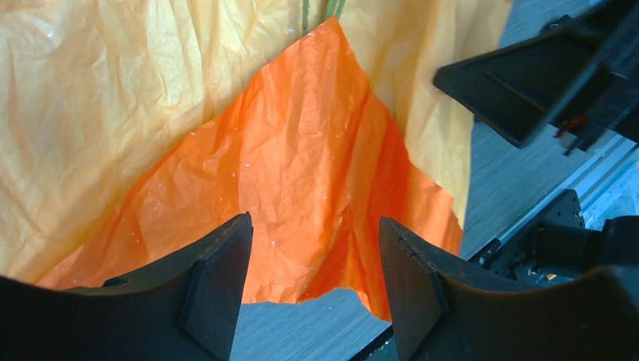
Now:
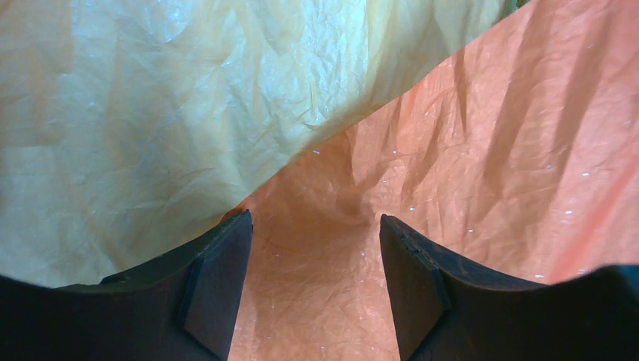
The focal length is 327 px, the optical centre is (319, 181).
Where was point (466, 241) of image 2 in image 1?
[314, 175]
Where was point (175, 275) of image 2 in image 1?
on the gripper
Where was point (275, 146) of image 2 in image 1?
[141, 123]
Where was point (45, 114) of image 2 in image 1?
out of view
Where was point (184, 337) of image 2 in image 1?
on the gripper
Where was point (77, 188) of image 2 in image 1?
out of view
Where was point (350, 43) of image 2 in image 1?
[188, 43]
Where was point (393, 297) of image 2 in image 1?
on the gripper
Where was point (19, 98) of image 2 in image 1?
out of view
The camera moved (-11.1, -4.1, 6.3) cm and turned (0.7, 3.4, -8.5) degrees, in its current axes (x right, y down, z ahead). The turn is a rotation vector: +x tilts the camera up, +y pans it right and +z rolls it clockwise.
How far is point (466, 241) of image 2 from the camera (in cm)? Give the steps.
In image 1: (314, 175)
Lens distortion: small
Corrected for the turn = (314, 175) rotated by (-0.7, -3.4, 8.5) degrees = (295, 177)
Shift in x = 295 - 466 = -171 px
Pixels from centre = 295 - 319 = -24 px
Depth = (focal length × move right - pixels from centre × move ahead) / shift = (327 × (-11.1) - (-24) × 6.3) / (-171) = (-3629.7 - (-151.2)) / (-171) = -3478.5 / (-171) = 20.3 cm
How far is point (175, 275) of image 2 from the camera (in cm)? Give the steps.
In image 1: it moves with the camera, so can't triangulate
Estimated depth ≈ 7.7 cm
